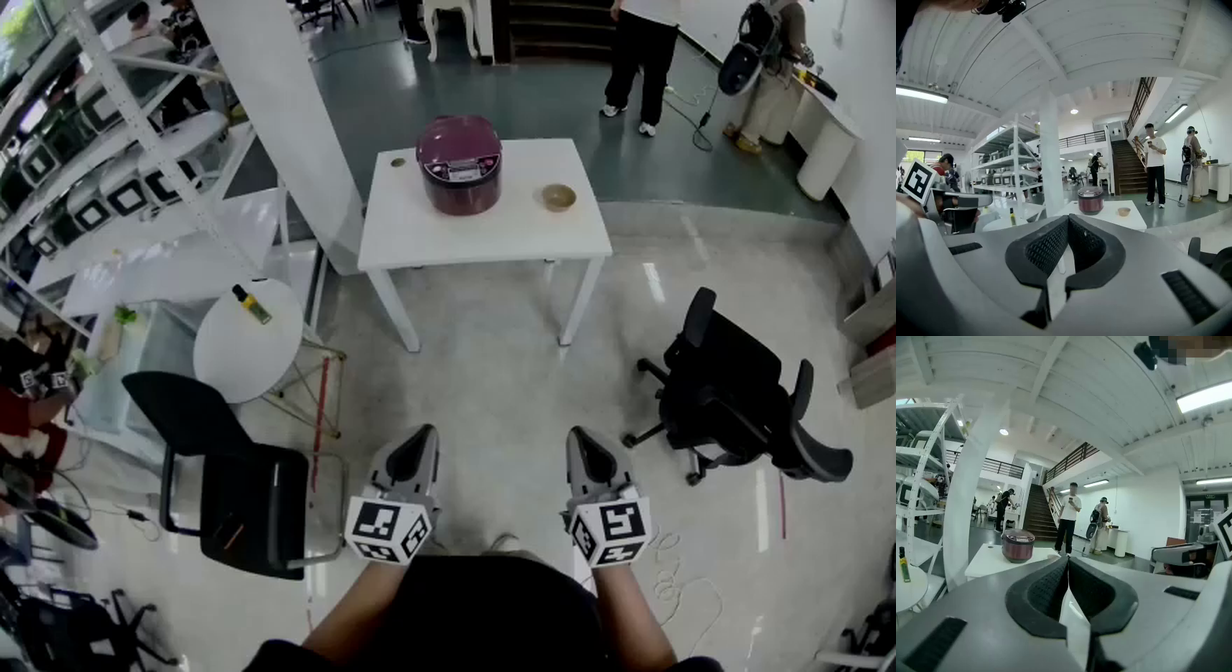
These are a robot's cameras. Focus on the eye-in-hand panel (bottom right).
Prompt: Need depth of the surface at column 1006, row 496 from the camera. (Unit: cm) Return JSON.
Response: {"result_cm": 331.2}

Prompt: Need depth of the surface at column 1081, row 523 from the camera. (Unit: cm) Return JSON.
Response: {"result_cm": 493.0}

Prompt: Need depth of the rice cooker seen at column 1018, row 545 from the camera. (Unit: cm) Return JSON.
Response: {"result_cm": 72.0}

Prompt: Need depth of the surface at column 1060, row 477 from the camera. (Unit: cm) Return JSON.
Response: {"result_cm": 483.2}

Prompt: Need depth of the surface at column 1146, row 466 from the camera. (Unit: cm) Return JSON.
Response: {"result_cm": 256.2}

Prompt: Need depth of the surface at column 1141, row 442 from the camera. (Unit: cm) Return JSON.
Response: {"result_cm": 172.4}

